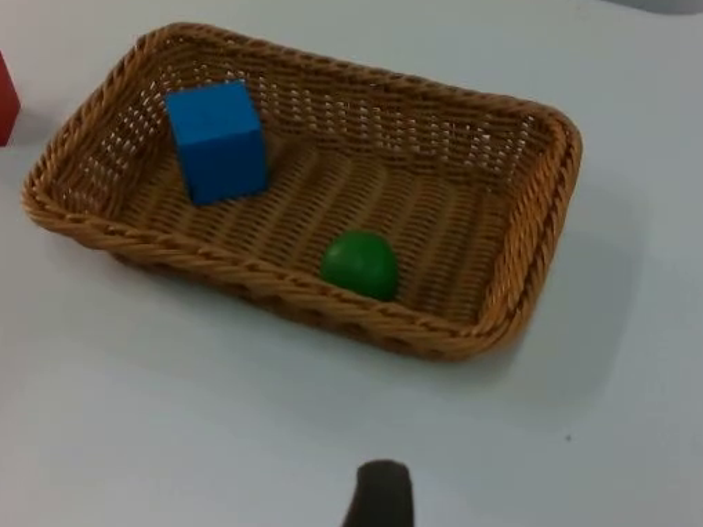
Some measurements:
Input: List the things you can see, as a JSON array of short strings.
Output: ["brown wicker basket", "blue cube", "green rounded object", "red object at the left edge", "black object at the bottom edge", "white table"]
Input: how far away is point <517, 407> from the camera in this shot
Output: 0.45 m
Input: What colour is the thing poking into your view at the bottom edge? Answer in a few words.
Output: Black
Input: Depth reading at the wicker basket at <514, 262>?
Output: 0.46 m
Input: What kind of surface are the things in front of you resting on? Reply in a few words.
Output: A plain white tabletop
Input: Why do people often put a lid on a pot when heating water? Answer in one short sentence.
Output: A lid traps heat, so the water boils sooner.
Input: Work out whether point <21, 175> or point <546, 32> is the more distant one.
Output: point <546, 32>
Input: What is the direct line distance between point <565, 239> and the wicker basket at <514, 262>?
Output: 0.09 m
